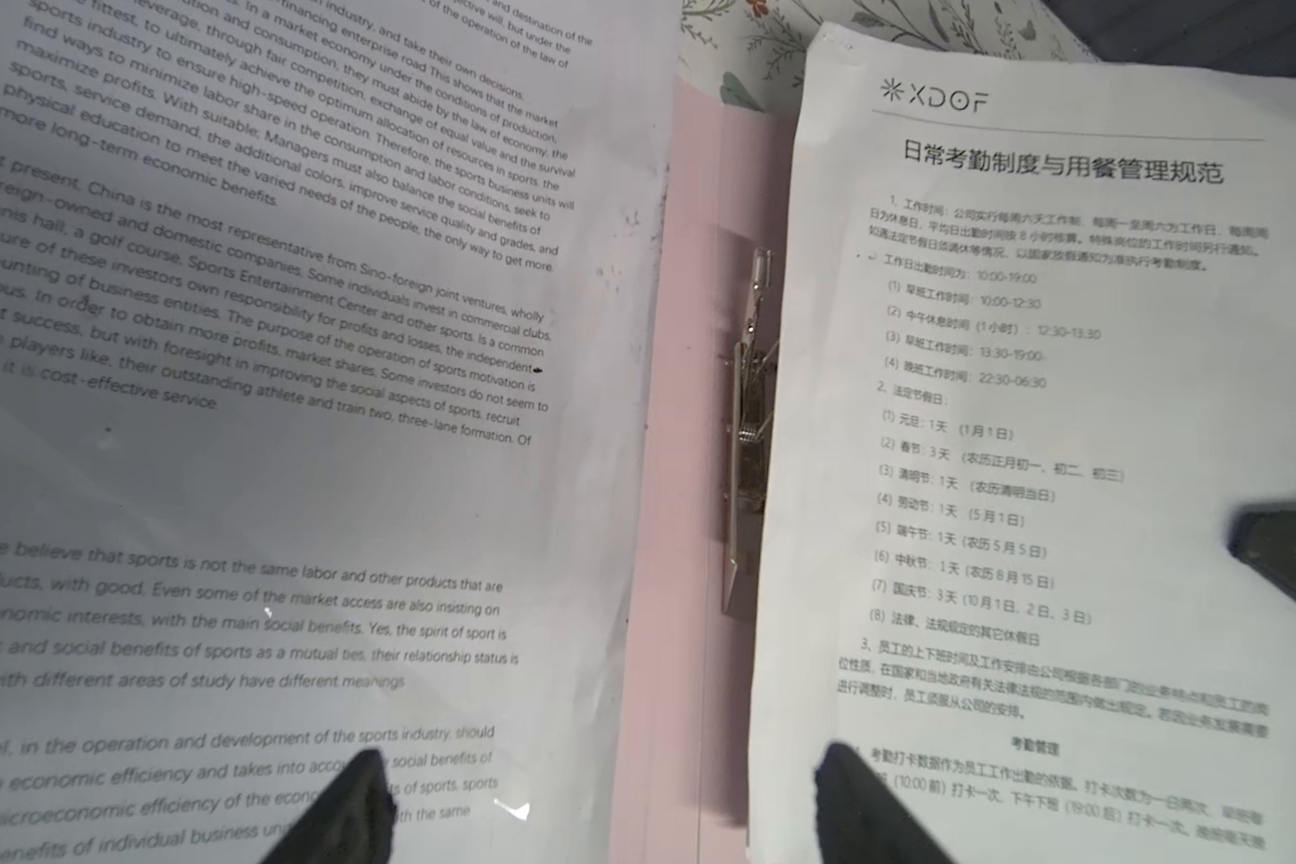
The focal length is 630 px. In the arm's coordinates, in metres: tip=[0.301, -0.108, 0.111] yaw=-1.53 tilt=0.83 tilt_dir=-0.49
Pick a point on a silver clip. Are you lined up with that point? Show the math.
Silver clip: pixel (752, 356)
Spot straight below the gripper: (424, 689)
Gap right in the image ≈ 0.120 m
Gap up in the image ≈ 0.108 m
Image right, in the arm's axes = (cos(yaw), sin(yaw)) = (cos(-1.53), sin(-1.53)) = (0.041, -0.999)
Image up, in the arm's axes = (-sin(yaw), cos(yaw)) = (0.999, 0.041)
Move = gap right · image right + gap up · image up = 0.120 · (0.041, -0.999) + 0.108 · (0.999, 0.041) = (0.113, -0.115) m
New position = tip + move = (0.301, -0.108) + (0.113, -0.115) = (0.414, -0.223) m
Length of the move = √(0.113² + (-0.115)²) = 0.161 m
Lined up (within 0.02 m)? 0.161 ≥ 0.02, so no
